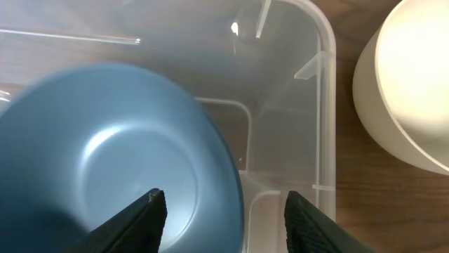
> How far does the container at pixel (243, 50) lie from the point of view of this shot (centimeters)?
About 23.9 cm
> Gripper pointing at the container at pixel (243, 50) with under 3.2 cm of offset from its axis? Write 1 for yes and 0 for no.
0
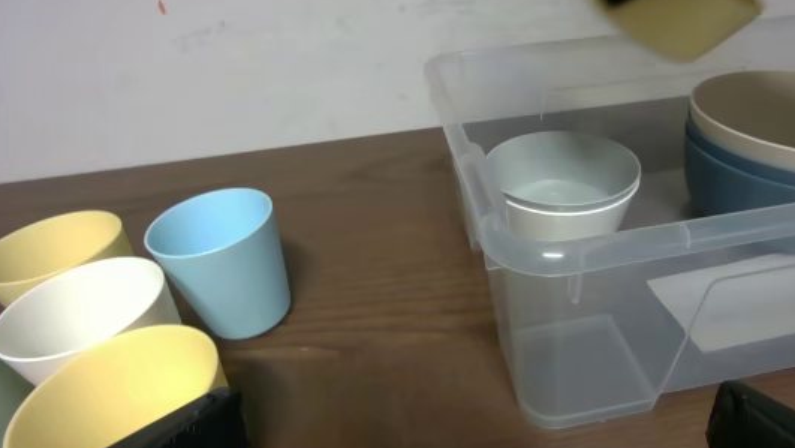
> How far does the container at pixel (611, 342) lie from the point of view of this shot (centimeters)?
About 22.5 cm
